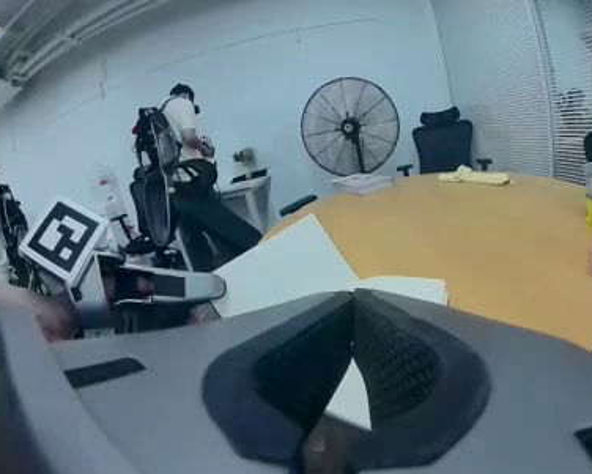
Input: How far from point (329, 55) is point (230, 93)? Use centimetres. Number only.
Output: 108.3
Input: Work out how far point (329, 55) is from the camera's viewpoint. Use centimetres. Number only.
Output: 185.0
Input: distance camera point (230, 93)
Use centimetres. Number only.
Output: 215.9
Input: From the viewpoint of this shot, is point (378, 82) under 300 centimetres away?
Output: Yes
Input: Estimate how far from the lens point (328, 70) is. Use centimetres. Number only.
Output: 190.7
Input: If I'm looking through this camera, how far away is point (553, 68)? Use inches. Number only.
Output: 21.7
